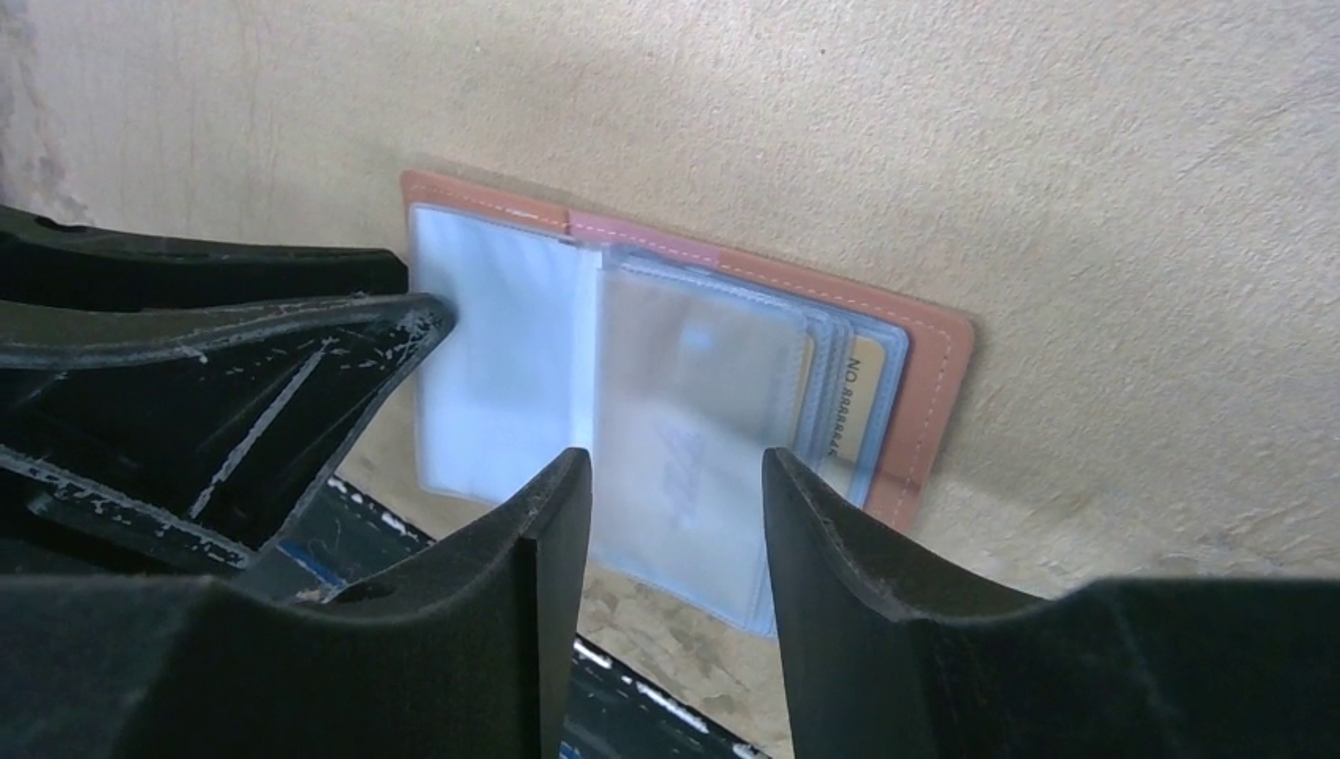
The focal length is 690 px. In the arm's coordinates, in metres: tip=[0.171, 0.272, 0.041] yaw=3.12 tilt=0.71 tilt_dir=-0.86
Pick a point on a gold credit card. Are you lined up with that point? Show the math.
Gold credit card: pixel (863, 370)
Spot straight below the gripper: (727, 418)
Error right in the picture ~ 0.031 m
Error up in the picture ~ 0.017 m
Picture right, in the arm's axes = (cos(yaw), sin(yaw)) = (cos(3.12), sin(3.12)) = (-1.000, 0.022)
Picture up, in the arm's axes = (-sin(yaw), cos(yaw)) = (-0.022, -1.000)
Move = error right * picture right + error up * picture up = 0.031 * (-1.000, 0.022) + 0.017 * (-0.022, -1.000) = (-0.031, -0.016) m
Goal = tip + move = (0.171, 0.272) + (-0.031, -0.016) = (0.140, 0.256) m
Distance to move = sqrt((-0.031)**2 + (-0.016)**2) = 0.035 m
Lined up (within 0.02 m)? 0.035 >= 0.02, so no
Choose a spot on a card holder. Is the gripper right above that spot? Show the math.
Card holder: pixel (658, 348)
Spot straight below the gripper: (727, 418)
Error right in the picture ~ -0.019 m
Error up in the picture ~ 0.016 m
Picture right, in the arm's axes = (cos(yaw), sin(yaw)) = (cos(3.12), sin(3.12)) = (-1.000, 0.022)
Picture up, in the arm's axes = (-sin(yaw), cos(yaw)) = (-0.022, -1.000)
Move = error right * picture right + error up * picture up = -0.019 * (-1.000, 0.022) + 0.016 * (-0.022, -1.000) = (0.019, -0.016) m
Goal = tip + move = (0.171, 0.272) + (0.019, -0.016) = (0.190, 0.256) m
Distance to move = sqrt(0.019**2 + (-0.016)**2) = 0.025 m
Lined up (within 0.02 m)? 0.025 >= 0.02, so no
